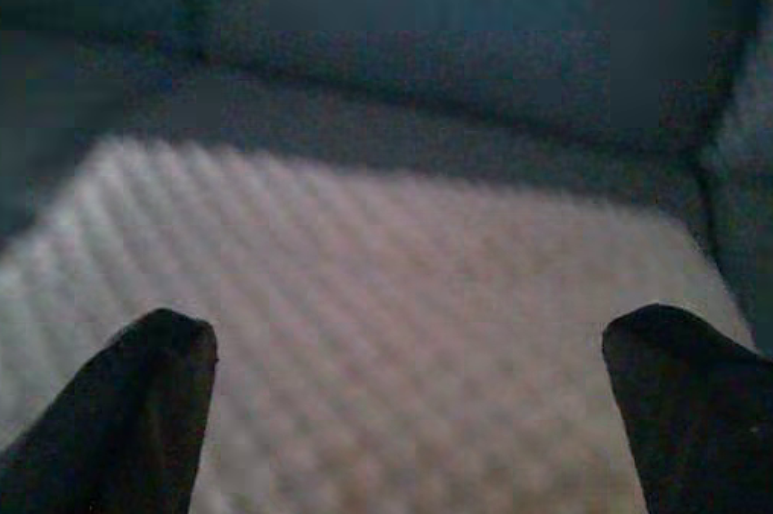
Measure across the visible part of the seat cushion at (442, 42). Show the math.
Real size ≈ 48.8 cm
Endpoints: (206, 42), (740, 42)
Size in the image = 740 − 206 = 534 px
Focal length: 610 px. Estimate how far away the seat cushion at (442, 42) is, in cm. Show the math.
Distance from the camera = focal length × real size ÷ size in the image = 610 × 48.8 ÷ 534 = 55.7 cm
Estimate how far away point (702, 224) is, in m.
0.456
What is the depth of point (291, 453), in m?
0.290
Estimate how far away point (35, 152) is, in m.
0.475
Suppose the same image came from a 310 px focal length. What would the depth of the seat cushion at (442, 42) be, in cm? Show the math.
Distance from the camera = focal length × real size ÷ size in the image = 310 × 48.8 ÷ 534 = 28.3 cm
